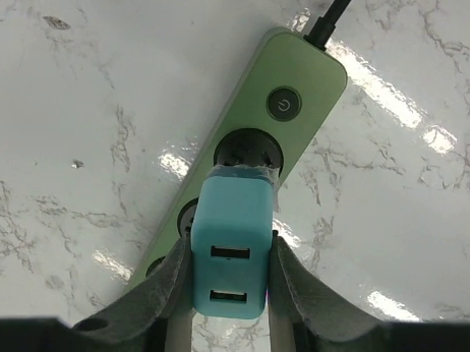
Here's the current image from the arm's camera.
### What 3D move in camera directions (left/right, up/down, forward/back) takes the teal adapter block at pixel x=233, y=227 to the position of the green socket strip at pixel x=292, y=84?
A. right 2.8 cm; down 6.3 cm; forward 6.8 cm B. left 2.8 cm; down 6.3 cm; forward 6.8 cm C. left 2.8 cm; up 6.3 cm; forward 6.8 cm D. right 2.8 cm; up 6.3 cm; forward 6.8 cm
D.

### Is the width of the teal adapter block at pixel x=233, y=227 under 1 cm?
A. No B. Yes
A.

